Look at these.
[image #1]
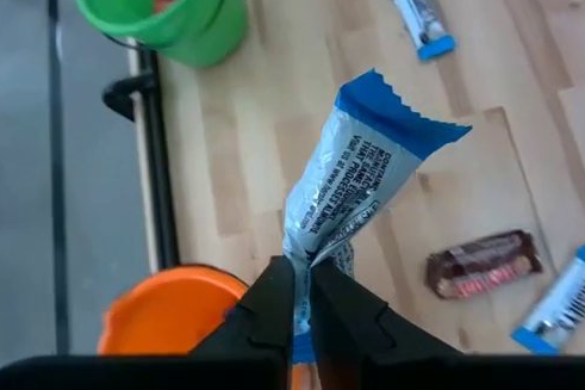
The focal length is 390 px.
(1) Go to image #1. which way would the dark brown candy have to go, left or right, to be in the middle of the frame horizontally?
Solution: left
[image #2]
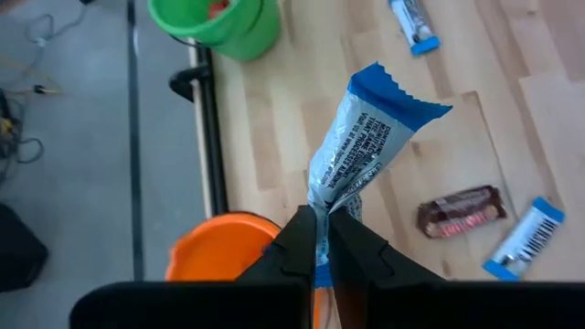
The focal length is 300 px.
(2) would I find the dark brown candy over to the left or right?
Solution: right
